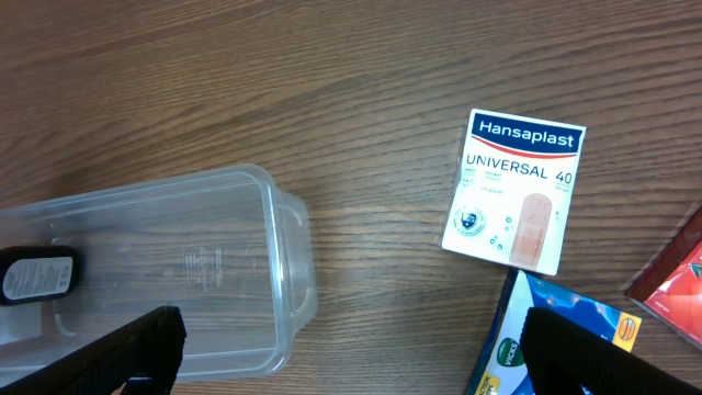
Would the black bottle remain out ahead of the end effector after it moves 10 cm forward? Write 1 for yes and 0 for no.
1
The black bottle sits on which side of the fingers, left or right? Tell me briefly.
Compared with the jaws, the black bottle is off to the left.
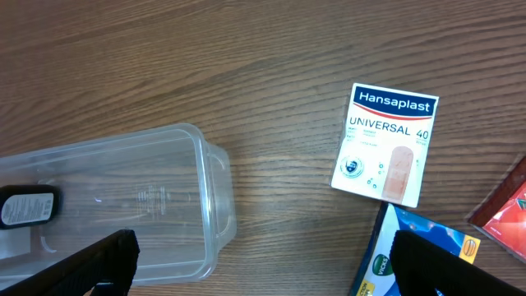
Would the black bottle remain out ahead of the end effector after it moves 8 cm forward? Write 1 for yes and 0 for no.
1
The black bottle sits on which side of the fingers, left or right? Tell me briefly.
Compared with the jaws, the black bottle is off to the left.
